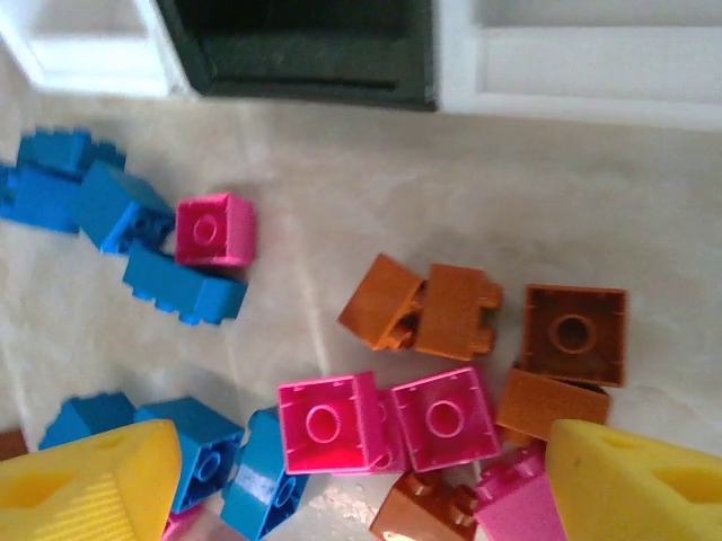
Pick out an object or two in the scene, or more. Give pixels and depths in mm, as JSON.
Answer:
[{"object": "black bin", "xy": [299, 51], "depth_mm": 183}]

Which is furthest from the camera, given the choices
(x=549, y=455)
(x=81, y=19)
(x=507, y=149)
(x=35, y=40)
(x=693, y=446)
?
(x=81, y=19)

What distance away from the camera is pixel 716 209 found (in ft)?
0.509

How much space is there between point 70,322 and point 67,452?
0.752 ft

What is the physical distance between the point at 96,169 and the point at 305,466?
18.3 centimetres

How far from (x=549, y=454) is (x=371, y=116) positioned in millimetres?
165

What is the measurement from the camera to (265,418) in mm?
175

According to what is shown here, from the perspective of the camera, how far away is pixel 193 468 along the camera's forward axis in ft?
0.608

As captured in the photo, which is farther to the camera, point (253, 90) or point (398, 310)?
point (253, 90)

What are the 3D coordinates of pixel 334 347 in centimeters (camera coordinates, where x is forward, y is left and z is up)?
(20.2, 1.2, -3.3)

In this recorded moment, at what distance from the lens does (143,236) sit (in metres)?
0.229

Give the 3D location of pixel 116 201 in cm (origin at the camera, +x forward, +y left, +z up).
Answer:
(21.9, 12.1, 3.7)

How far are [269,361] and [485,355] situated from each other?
0.101 m

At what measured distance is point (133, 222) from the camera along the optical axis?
219 mm

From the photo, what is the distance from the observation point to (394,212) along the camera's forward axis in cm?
19.9

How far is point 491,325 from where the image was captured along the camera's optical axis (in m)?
0.173

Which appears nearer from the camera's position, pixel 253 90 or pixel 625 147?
pixel 625 147

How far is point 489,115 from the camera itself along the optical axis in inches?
7.42
